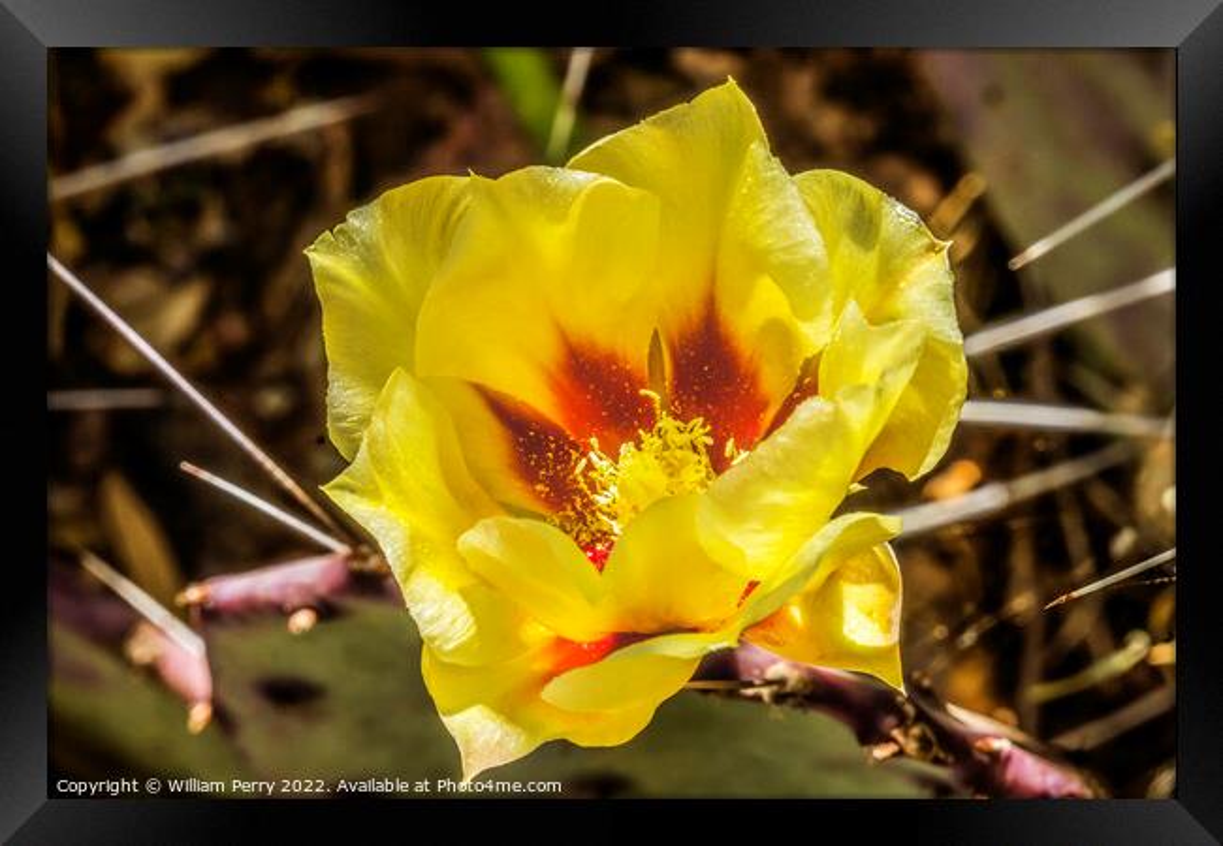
In the real world, how wide is the yellow cactus flower?

Side to side, the width of the yellow cactus flower is about 3.1 inches.

What is the distance between the camera and the yellow cactus flower?

Measured from the camera, the yellow cactus flower is 12.8 inches away.

how long is the thin needle located at <209, 143>

The actual length of the thin needle located at <209, 143> is close to 1.8 inches.

Which of the flower petal located at <725, 258> and the thin needle located at <209, 143> is the camera farther from?

Comparing how far the flower petal located at <725, 258> and the thin needle located at <209, 143> are from the camera, the farther is the thin needle.

